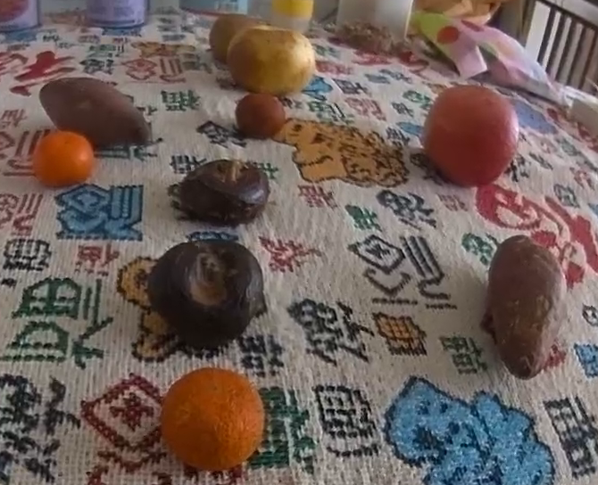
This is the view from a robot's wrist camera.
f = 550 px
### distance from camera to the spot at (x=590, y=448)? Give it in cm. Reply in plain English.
The spot at (x=590, y=448) is at a depth of 20.0cm.

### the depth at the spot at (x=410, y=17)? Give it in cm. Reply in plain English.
The spot at (x=410, y=17) has a depth from the camera of 60.2cm.

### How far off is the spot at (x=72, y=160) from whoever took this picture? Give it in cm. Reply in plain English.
The picture puts the spot at (x=72, y=160) at a depth of 25.5cm.

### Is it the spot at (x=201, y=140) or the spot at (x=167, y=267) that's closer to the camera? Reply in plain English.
Weighing the spot at (x=201, y=140) against the spot at (x=167, y=267) for camera distance, the nearer is the spot at (x=167, y=267).

